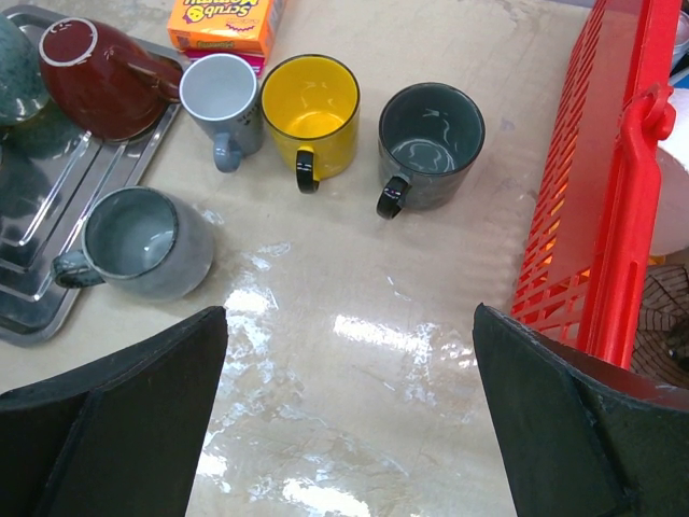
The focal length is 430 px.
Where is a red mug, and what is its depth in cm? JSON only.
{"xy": [109, 85], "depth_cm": 40.5}
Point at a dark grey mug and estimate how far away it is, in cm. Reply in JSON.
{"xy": [432, 128], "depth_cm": 41.5}
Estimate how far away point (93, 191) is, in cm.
44.2
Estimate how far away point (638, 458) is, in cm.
6.3
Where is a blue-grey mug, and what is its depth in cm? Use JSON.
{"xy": [219, 86], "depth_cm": 38.0}
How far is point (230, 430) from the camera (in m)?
0.381
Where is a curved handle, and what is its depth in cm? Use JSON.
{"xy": [72, 271], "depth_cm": 34.6}
